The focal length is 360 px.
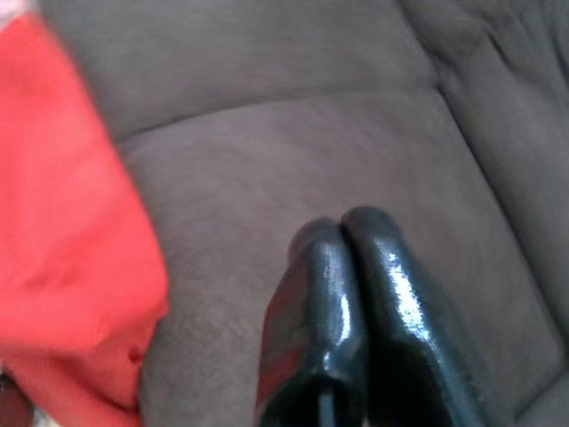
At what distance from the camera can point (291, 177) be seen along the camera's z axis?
38.0 cm

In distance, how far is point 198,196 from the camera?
13.58 inches

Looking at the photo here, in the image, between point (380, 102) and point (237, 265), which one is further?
point (380, 102)

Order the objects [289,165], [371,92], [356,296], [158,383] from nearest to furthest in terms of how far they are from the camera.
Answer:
[356,296] < [158,383] < [289,165] < [371,92]

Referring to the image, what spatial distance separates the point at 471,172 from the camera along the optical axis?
47.7cm

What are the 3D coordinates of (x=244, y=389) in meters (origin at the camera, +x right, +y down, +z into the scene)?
(-0.032, 0.149, 0.295)

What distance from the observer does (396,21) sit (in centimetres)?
53.4

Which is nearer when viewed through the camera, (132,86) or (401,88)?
(132,86)

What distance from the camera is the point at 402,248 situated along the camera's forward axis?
2.76 inches

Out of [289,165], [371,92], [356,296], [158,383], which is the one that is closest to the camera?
[356,296]

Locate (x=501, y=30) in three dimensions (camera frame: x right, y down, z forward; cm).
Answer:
(30.6, -24.8, 49.6)

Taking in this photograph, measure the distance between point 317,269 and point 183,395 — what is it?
11.10 inches

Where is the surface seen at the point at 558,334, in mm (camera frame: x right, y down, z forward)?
(341, 155, 439)

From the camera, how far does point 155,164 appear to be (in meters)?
0.353

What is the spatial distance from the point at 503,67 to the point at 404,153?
20.7 centimetres

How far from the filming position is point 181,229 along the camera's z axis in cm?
32.9

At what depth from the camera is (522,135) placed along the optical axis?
477mm

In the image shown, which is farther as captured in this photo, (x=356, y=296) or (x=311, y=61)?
(x=311, y=61)

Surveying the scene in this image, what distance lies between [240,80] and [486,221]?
0.357 m

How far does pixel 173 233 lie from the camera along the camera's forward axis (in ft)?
1.072

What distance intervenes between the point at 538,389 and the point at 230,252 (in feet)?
1.248

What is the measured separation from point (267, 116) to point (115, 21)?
0.665ft
